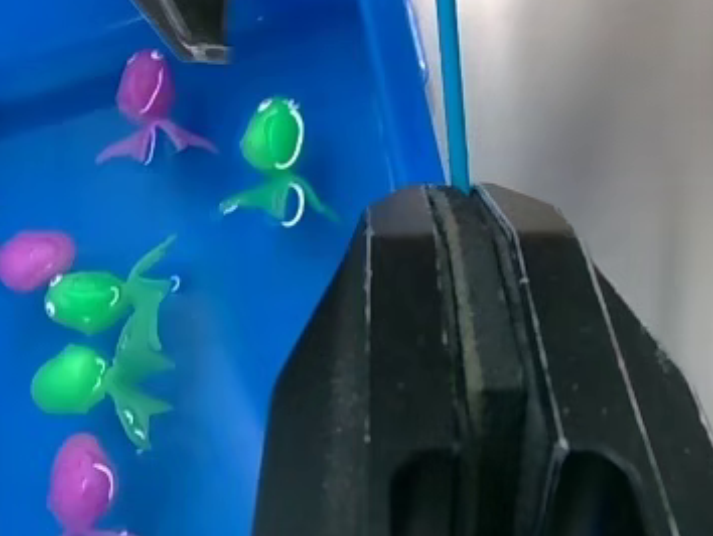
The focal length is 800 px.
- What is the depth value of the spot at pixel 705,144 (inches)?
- 8.8 in
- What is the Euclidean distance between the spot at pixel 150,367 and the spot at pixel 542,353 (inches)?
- 6.9 in
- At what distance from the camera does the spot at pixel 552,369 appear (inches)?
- 2.4 in
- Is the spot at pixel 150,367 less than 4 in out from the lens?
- No
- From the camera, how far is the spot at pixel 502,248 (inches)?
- 2.8 in
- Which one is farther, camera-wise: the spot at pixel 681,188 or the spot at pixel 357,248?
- The spot at pixel 681,188
